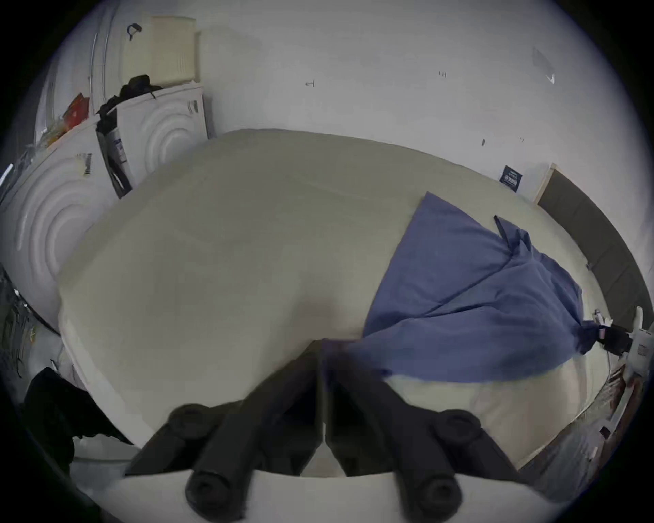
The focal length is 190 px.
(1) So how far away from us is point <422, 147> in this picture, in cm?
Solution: 84.8 cm
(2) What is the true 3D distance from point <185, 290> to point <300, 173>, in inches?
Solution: 14.1 in
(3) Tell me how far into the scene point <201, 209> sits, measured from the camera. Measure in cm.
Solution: 32.2 cm
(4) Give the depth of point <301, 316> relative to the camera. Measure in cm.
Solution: 20.3 cm
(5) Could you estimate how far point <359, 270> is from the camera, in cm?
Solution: 24.8 cm
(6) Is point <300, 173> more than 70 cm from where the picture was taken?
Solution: no
